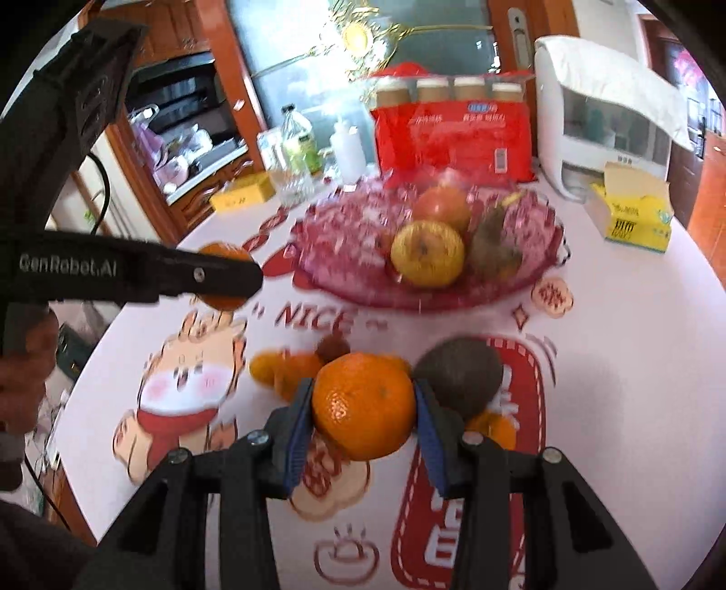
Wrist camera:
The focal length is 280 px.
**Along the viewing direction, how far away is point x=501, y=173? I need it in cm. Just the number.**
40.2

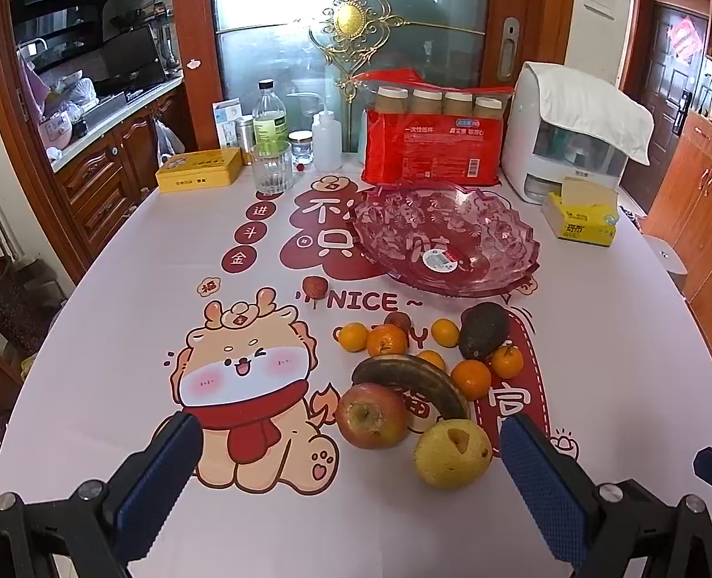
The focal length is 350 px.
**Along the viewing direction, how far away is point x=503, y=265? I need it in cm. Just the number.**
48.5

